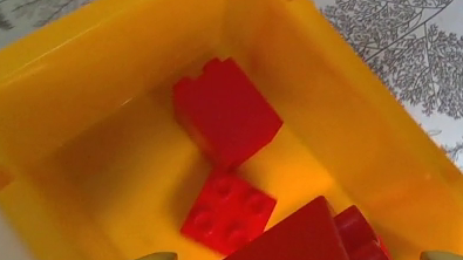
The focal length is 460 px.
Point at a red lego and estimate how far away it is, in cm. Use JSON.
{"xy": [231, 211], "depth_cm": 19.3}
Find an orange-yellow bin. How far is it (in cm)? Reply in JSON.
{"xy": [59, 120], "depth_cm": 17.8}
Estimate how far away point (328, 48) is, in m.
0.166
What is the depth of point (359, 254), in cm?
7.7
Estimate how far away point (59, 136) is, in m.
0.190
